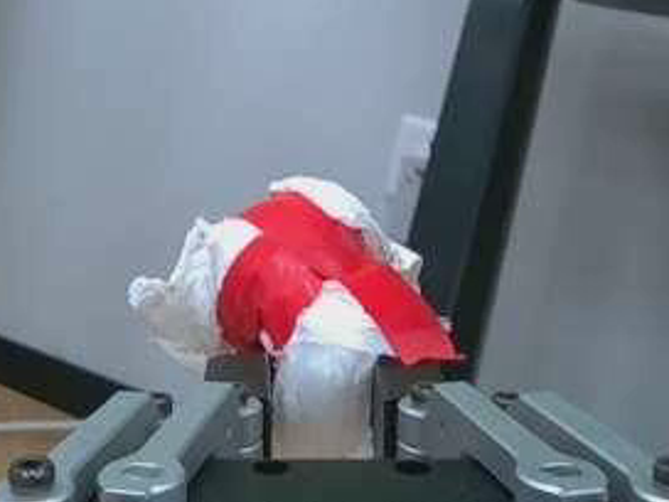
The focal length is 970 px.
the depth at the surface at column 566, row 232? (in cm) About 93.0 cm.
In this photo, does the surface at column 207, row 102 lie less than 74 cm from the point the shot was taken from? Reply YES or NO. NO.
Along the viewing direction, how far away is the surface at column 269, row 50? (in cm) About 103.0 cm.
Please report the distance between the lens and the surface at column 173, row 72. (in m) About 1.078 m.
